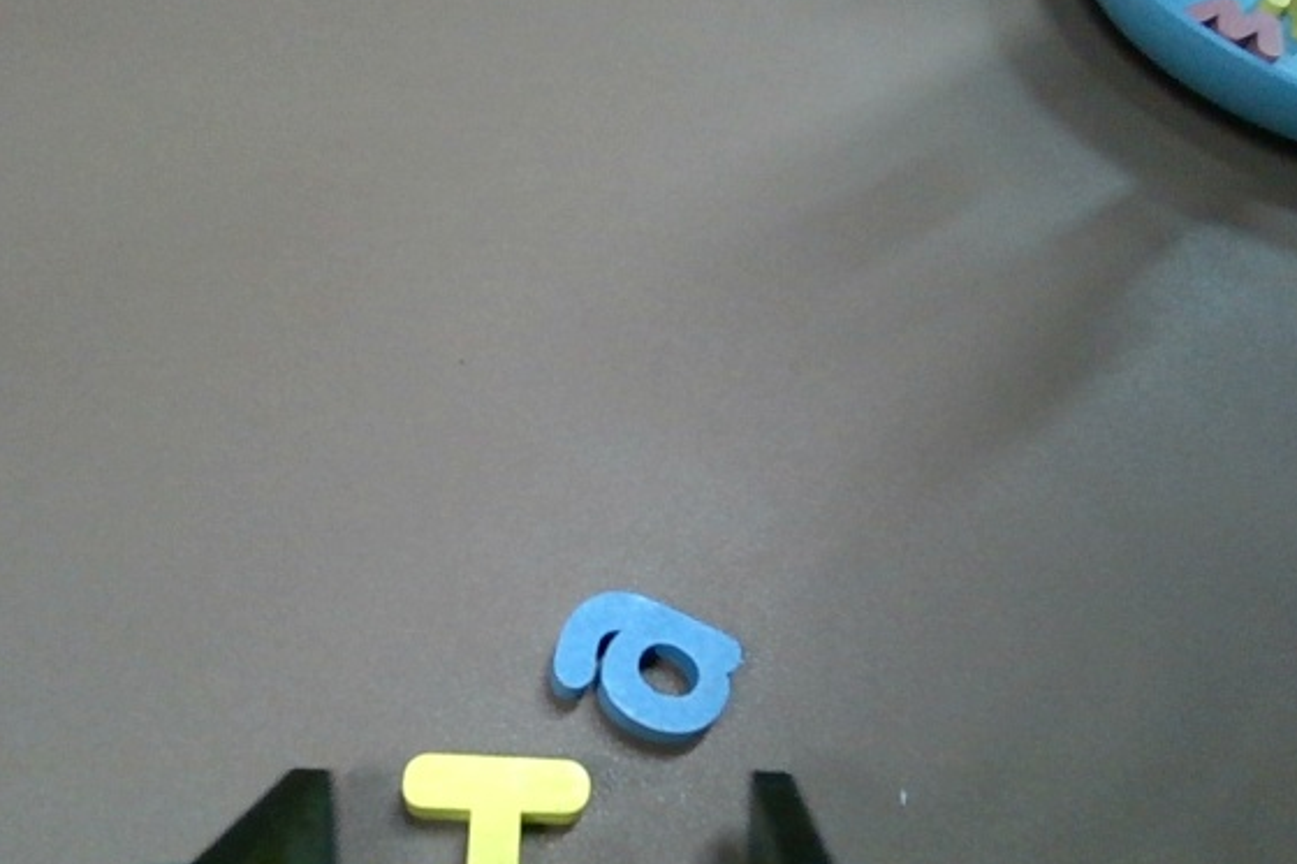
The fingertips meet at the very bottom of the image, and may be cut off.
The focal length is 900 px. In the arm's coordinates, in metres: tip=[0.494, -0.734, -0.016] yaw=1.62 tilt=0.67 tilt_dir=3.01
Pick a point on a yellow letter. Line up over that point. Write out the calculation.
Yellow letter: pixel (494, 855)
Where the gripper would land: (541, 831)
Gap right in the picture ~ -0.008 m
Gap up in the picture ~ -0.008 m
Picture right, in the arm's axes = (cos(yaw), sin(yaw)) = (cos(1.62), sin(1.62)) = (-0.049, 0.999)
Picture up, in the arm's axes = (-sin(yaw), cos(yaw)) = (-0.999, -0.049)
Move = gap right * picture right + gap up * picture up = -0.008 * (-0.049, 0.999) + (-0.008) * (-0.999, -0.049) = (0.008, -0.008) m
Target = tip + move = (0.494, -0.734) + (0.008, -0.008) = (0.502, -0.742) m
Distance to move = sqrt(0.008**2 + (-0.008)**2) = 0.011 m
Already lined up (within 0.02 m)? 0.011 < 0.02, so yes
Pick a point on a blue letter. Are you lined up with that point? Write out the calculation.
Blue letter: pixel (642, 668)
Where the gripper would land: (541, 831)
Gap right in the picture ~ 0.018 m
Gap up in the picture ~ 0.028 m
Picture right, in the arm's axes = (cos(yaw), sin(yaw)) = (cos(1.62), sin(1.62)) = (-0.049, 0.999)
Picture up, in the arm's axes = (-sin(yaw), cos(yaw)) = (-0.999, -0.049)
Move = gap right * picture right + gap up * picture up = 0.018 * (-0.049, 0.999) + 0.028 * (-0.999, -0.049) = (-0.029, 0.017) m
Target = tip + move = (0.494, -0.734) + (-0.029, 0.017) = (0.465, -0.717) m
Distance to move = sqrt((-0.029)**2 + 0.017**2) = 0.034 m
Lined up (within 0.02 m)? 0.034 >= 0.02, so no
